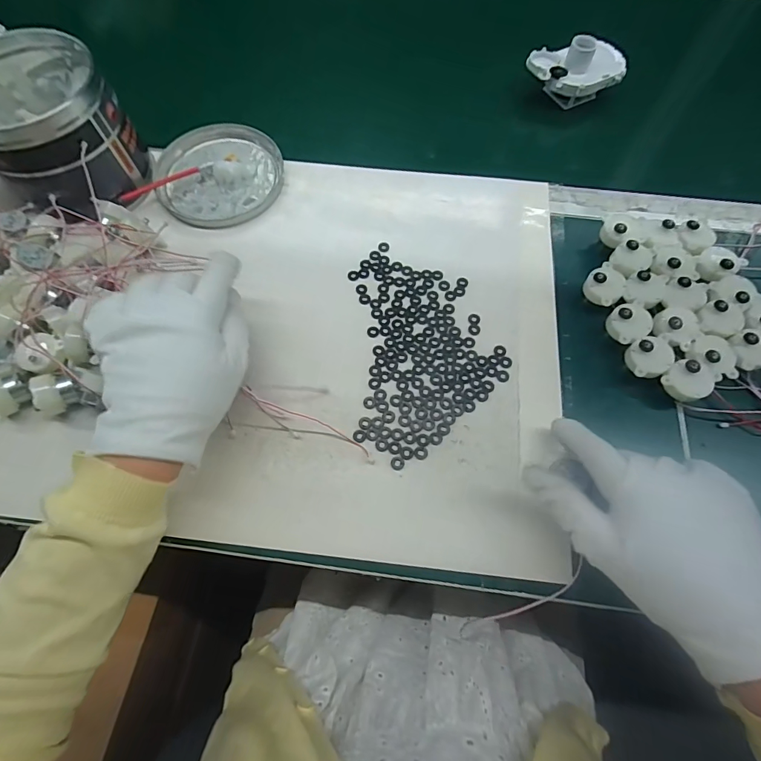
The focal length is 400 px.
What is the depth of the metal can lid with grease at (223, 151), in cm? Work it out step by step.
Edges: (152, 176), (284, 176)
Actual size ≈ 13.9 cm
Size in the image = 284 - 152 = 132 px
Depth = focal length · actual size / size in the image = 400 · 13.9 / 132 = 42.1 cm
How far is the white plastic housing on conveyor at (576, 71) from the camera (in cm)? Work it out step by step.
Edges: (543, 91), (616, 47)
Actual size ≈ 9.6 cm
Size in the image = √((616 - 543)² + (91 - 47)²) = 85 px
Depth = focal length · actual size / size in the image = 400 · 9.6 / 85 = 45.2 cm
